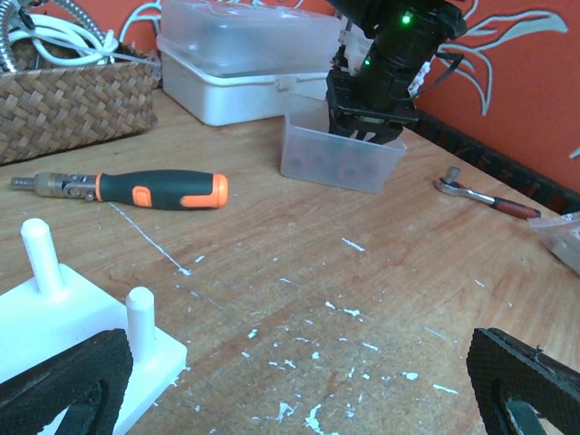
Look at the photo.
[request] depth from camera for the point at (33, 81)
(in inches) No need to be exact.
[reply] 12 in
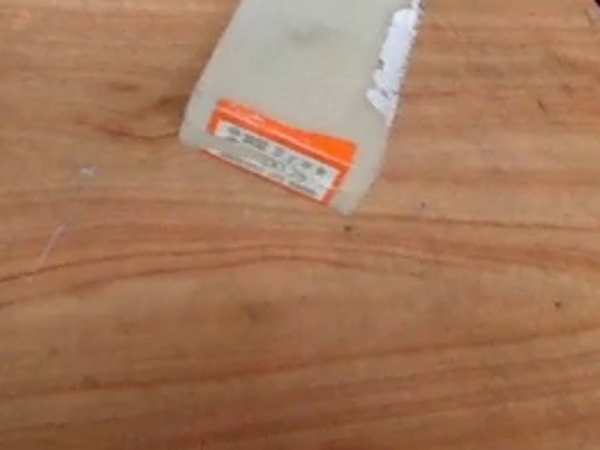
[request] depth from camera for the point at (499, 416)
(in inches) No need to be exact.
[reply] 8 in
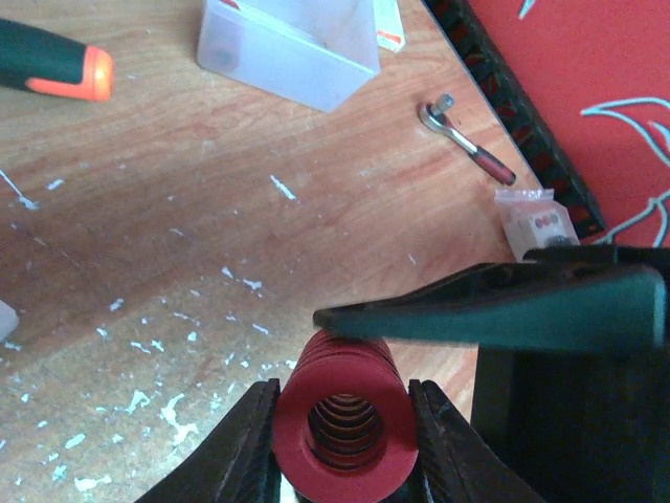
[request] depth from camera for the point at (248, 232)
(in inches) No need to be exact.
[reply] 12 in
